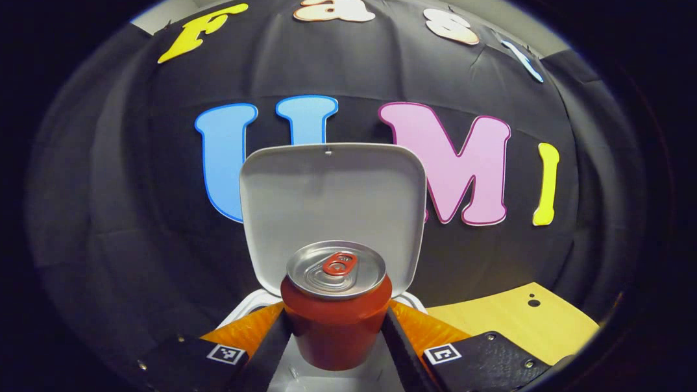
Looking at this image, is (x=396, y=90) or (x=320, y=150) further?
(x=396, y=90)

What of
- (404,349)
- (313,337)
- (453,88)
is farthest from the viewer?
(453,88)

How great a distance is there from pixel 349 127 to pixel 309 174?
0.267 meters

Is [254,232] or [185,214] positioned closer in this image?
[254,232]

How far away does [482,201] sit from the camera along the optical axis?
0.441 metres

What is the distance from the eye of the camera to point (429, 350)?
0.061 meters

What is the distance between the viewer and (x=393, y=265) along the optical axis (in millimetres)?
217

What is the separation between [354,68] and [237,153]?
346 mm

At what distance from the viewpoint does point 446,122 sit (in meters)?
0.420

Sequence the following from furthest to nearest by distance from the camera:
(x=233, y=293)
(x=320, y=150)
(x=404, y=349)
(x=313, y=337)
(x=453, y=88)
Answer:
(x=233, y=293) > (x=453, y=88) > (x=320, y=150) > (x=313, y=337) > (x=404, y=349)

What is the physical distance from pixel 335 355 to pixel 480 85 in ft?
2.216

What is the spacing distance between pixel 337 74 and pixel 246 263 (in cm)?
56.1

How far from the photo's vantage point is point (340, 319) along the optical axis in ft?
0.278

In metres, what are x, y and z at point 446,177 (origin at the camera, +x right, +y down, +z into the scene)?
(0.224, -0.051, 0.435)

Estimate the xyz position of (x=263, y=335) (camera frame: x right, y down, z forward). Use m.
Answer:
(-0.045, 0.085, 0.081)

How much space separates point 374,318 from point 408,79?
1.699ft

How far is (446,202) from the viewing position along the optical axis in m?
0.443

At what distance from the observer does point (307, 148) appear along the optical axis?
189 millimetres

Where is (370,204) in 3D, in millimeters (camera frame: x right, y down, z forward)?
(22, 10, 206)

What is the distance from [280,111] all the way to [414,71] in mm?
338

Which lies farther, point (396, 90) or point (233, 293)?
point (233, 293)

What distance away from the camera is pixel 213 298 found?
1.548ft

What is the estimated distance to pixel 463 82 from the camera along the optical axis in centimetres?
40.7
